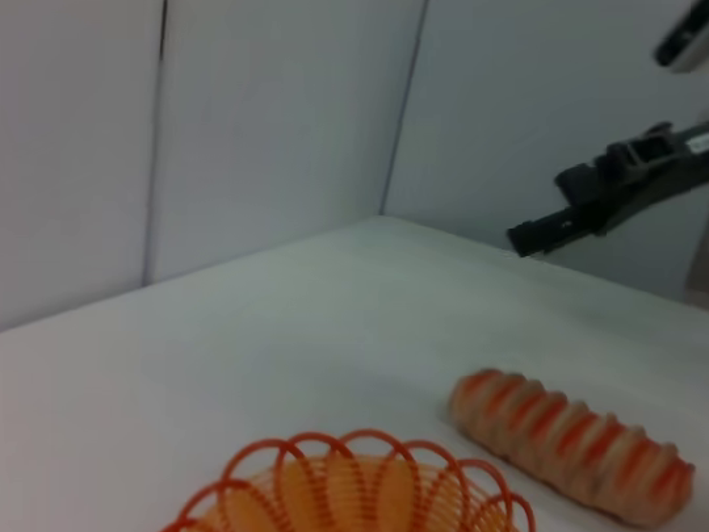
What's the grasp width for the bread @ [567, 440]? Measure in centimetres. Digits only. 5.1
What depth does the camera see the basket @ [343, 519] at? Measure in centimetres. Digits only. 36.7
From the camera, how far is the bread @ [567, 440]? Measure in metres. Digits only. 0.439
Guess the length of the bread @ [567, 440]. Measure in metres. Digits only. 0.139
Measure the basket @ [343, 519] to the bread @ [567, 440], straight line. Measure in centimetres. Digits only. 14.3
